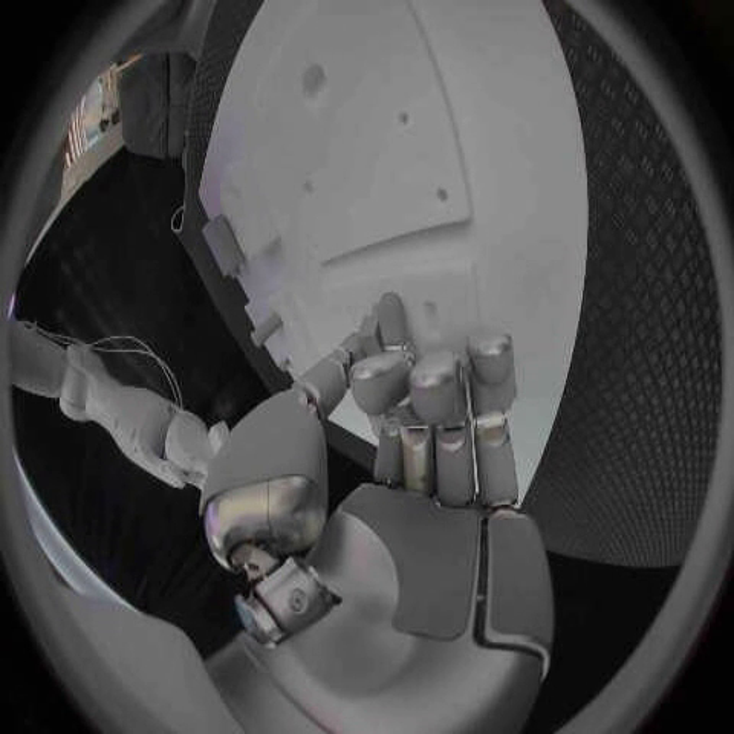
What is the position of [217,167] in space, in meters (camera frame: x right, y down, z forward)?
(-0.171, -0.181, 0.156)

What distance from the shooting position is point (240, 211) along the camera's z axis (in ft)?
0.476

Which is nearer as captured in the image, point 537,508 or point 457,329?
point 457,329

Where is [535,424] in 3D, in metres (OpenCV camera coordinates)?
(0.112, 0.031, 0.112)

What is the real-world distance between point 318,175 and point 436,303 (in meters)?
0.091

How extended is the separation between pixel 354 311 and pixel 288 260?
0.083 meters

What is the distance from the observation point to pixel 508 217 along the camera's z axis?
6.8cm

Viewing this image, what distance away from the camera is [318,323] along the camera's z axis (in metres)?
0.200

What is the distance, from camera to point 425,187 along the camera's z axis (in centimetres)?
7.6

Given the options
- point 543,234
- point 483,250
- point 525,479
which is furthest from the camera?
point 525,479

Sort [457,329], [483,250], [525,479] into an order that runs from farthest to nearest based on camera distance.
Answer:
[525,479] → [457,329] → [483,250]

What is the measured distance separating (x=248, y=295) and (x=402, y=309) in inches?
10.48

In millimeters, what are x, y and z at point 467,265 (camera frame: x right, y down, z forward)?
(45, -38, 86)

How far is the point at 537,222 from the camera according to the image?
0.061 m

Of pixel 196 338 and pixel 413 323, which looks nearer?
pixel 413 323

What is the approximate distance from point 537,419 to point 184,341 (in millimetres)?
948

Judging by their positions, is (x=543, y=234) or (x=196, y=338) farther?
(x=196, y=338)

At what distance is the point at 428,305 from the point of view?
109 mm

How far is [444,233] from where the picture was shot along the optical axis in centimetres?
8.9

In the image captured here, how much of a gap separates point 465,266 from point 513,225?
0.027 metres

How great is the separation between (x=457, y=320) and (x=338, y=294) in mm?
85

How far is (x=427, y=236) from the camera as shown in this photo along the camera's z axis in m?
0.095

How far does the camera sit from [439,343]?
120 millimetres
